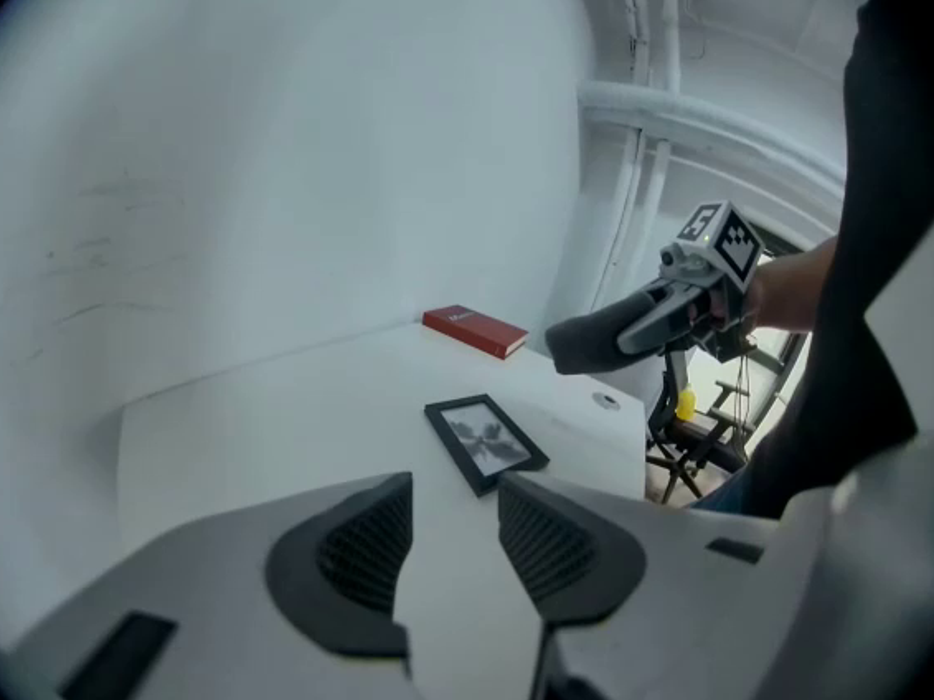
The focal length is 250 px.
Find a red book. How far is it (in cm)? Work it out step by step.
Location: (479, 331)
Endpoints: (428, 310), (519, 347)
Apparent span = √((519 - 428)² + (347 - 310)²) = 98 px
Actual span ≈ 26.8 cm
Distance from the camera = focal length · actual span / apparent span = 250 · 26.8 / 98 = 68.4 cm
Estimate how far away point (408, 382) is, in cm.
43.1
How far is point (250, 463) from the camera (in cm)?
22.2
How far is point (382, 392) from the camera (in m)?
0.391
